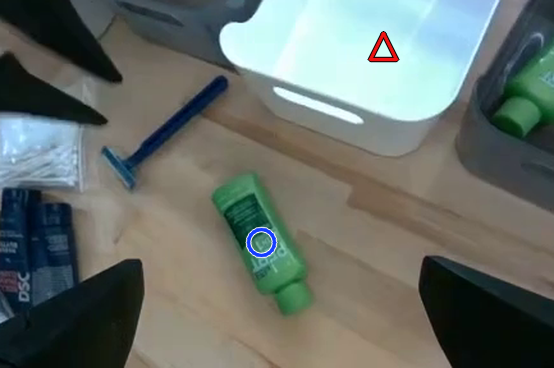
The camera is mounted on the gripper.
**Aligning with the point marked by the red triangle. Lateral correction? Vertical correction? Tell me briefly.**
8.5 cm to the right and 6.0 cm up.

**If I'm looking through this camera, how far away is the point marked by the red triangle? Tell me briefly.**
30.8 cm from the camera.

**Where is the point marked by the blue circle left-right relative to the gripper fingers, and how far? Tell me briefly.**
Around 0.5 cm to the left.

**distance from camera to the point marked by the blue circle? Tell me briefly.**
I'd estimate 27.2 cm.

